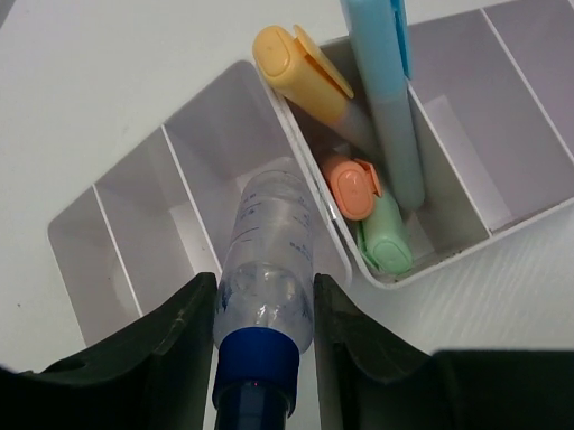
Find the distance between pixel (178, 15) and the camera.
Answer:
about 32.0 centimeters
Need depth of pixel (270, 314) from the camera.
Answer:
about 12.1 centimeters
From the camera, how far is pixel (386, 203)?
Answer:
about 19.1 centimeters
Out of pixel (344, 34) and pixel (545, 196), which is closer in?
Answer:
pixel (545, 196)
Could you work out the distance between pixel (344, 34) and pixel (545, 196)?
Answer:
about 16.5 centimeters
